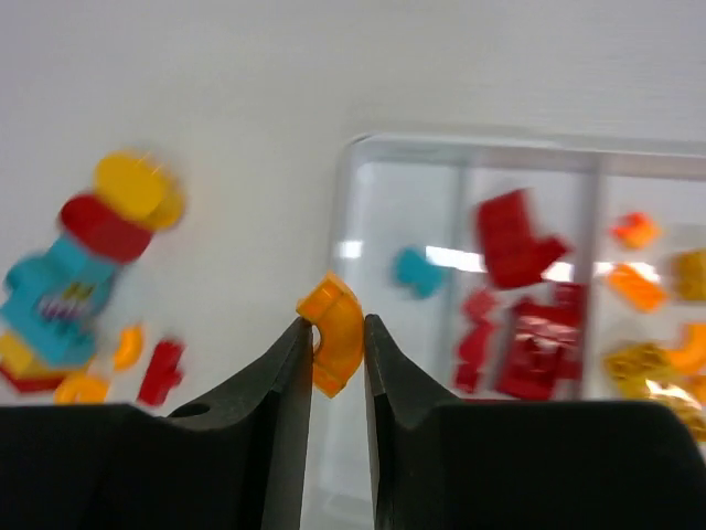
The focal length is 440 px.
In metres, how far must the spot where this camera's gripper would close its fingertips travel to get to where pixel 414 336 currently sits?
0.165

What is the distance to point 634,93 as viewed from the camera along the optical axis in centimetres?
29.3

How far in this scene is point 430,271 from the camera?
0.901 ft

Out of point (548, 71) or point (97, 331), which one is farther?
point (97, 331)

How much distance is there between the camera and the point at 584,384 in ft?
0.897

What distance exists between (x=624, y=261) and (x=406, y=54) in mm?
212

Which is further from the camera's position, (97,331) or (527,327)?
(97,331)

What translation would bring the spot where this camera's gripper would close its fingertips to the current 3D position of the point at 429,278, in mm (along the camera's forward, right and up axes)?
(125, 52, 13)

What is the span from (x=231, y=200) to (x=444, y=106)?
17.8 centimetres

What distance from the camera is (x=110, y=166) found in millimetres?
326

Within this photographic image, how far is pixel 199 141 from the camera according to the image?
0.355 meters

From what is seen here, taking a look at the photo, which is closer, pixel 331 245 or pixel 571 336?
pixel 571 336

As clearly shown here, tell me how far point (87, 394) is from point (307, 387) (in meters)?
0.351

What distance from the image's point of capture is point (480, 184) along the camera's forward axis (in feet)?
0.996

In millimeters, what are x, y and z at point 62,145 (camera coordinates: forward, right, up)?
(382, -260, 109)

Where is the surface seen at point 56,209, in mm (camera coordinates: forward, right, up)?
(379, -262, 52)

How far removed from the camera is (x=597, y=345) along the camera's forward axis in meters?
0.282

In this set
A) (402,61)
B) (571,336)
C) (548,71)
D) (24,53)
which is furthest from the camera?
(24,53)

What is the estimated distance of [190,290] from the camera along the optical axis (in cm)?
34.8

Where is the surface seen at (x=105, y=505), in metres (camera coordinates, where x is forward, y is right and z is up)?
(0.030, -0.017, -0.016)

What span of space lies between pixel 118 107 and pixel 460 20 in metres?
0.291

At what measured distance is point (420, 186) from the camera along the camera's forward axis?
0.311m

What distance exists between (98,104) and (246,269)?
0.205 m

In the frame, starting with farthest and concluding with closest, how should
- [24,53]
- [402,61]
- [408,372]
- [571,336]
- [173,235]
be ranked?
[24,53] → [173,235] → [402,61] → [571,336] → [408,372]

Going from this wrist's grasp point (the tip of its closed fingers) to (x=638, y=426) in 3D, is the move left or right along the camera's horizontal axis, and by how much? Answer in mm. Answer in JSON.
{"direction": "right", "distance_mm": 28}

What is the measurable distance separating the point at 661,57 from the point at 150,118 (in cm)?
38.8

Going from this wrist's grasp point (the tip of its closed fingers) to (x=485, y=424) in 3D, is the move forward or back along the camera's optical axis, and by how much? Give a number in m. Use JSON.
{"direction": "back", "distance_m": 0.116}
